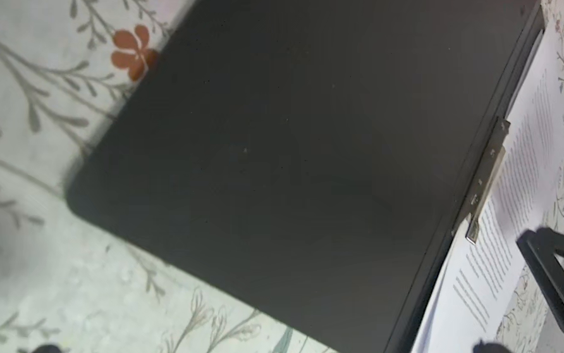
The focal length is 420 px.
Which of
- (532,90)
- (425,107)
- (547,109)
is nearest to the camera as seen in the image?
(425,107)

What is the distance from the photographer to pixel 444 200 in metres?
0.303

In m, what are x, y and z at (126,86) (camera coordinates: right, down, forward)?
(-0.044, -0.024, 0.117)

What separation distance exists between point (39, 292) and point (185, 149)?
0.053m

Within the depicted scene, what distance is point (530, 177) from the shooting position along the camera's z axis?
45.6cm

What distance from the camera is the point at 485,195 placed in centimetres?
35.2

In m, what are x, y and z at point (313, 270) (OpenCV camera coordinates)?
(0.014, 0.039, 0.203)

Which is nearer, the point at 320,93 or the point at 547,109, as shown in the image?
the point at 320,93

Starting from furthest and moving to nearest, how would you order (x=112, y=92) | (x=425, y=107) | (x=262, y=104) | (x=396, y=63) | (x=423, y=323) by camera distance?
(x=423, y=323) > (x=425, y=107) > (x=396, y=63) > (x=262, y=104) > (x=112, y=92)

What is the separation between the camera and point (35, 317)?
0.118 m

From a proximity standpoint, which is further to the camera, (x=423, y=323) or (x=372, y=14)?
(x=423, y=323)

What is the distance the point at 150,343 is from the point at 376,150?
13.3 centimetres

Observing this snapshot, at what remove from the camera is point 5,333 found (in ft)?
0.373

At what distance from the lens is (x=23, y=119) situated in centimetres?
10.1

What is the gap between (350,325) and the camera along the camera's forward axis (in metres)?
0.243

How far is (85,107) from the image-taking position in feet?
0.363

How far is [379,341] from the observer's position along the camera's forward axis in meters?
0.275

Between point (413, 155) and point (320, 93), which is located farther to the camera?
point (413, 155)

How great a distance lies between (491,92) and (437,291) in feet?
0.485

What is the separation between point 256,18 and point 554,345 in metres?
0.863

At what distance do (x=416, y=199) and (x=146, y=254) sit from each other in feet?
0.598

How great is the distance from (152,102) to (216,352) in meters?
0.099

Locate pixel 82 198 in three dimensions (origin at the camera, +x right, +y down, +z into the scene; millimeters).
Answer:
(-54, 5, 114)
